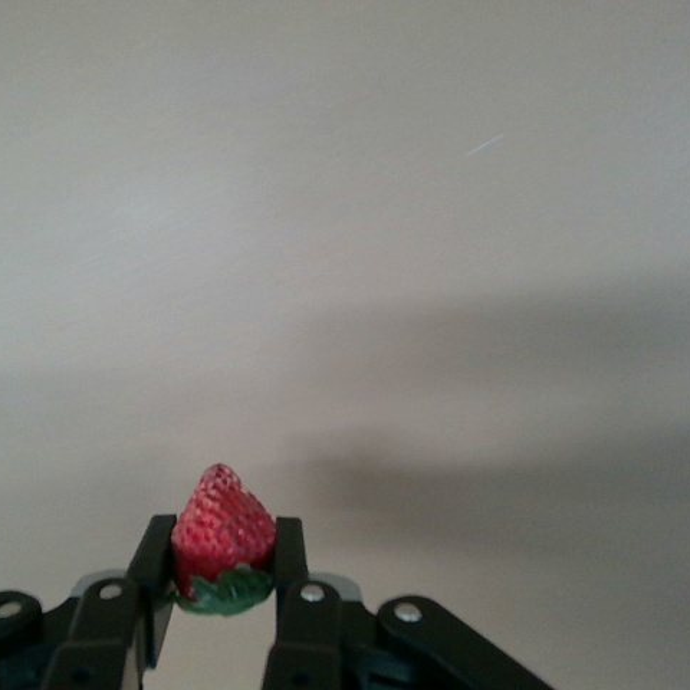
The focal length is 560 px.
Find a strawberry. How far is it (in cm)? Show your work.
Position in the image: (224, 531)
Opposite edges: (218, 612), (228, 466)
Apparent size = √((228 − 218)² + (612 − 466)²) = 146 px
Real size ≈ 3.8 cm
Distance from the camera = focal length × real size ÷ apparent size = 560 × 3.8 ÷ 146 = 14.6 cm
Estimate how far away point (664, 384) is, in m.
0.199
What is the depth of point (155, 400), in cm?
24.1
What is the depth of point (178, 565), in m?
0.135
